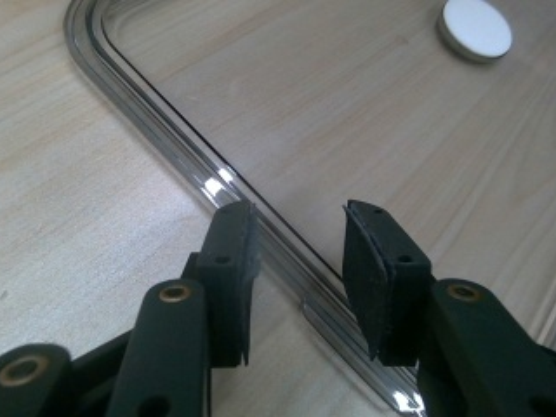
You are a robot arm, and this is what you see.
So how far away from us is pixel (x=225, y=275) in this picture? Somewhere near 72 mm.
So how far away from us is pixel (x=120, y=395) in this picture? Somewhere near 47 mm.
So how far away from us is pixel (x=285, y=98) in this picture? Somewhere near 142 mm.
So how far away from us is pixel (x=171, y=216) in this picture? Somewhere near 114 mm.
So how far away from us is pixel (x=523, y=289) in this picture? Somewhere near 142 mm.
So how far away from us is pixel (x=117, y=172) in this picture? Somewhere near 114 mm.
